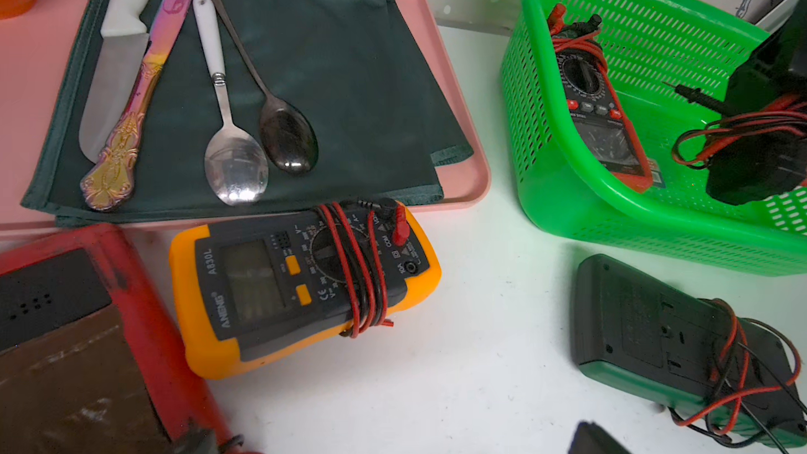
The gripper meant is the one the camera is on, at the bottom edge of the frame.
> Relative to my gripper, is the yellow multimeter at x=259, y=281 on the left or the right?
Left.
> In the left-right direction, how far is the green basket at x=780, y=240 from the fingers, in metres?
Right: 0.249 m.
> How far should the end effector advance along its axis to be level with the yellow multimeter at x=259, y=281, in metres?
Approx. 0.092 m.
